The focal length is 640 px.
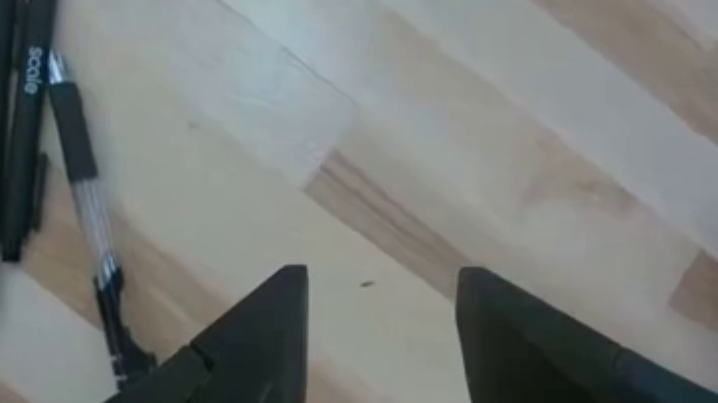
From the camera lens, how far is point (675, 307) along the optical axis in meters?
0.29

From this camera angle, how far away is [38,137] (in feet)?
0.80

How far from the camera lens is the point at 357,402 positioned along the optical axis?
260 millimetres

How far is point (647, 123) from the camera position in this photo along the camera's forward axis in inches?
11.65

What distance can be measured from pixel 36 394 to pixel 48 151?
3.66 inches

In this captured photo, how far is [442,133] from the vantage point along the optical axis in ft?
0.91

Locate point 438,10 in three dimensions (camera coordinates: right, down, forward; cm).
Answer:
(3.4, -8.4, 28.1)

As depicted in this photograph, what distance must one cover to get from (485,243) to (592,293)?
52 mm

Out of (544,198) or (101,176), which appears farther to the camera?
(544,198)

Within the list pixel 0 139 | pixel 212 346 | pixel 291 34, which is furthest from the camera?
pixel 291 34

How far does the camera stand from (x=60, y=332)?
0.24 m

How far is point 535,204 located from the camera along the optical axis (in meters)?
0.28

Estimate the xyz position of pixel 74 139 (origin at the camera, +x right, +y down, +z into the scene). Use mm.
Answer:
(-110, -24, 241)

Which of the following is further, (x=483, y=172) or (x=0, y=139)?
(x=483, y=172)

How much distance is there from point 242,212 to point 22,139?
0.09m

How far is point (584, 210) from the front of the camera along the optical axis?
286 millimetres

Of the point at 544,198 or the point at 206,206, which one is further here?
the point at 544,198

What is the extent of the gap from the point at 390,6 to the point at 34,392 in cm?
21.1

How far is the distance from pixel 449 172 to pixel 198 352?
0.700 feet

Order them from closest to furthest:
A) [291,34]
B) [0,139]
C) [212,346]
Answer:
[212,346] < [0,139] < [291,34]

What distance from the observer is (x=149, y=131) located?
253 mm

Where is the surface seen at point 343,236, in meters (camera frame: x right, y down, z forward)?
(-0.007, 0.014, 0.265)

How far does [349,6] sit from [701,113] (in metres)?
0.17
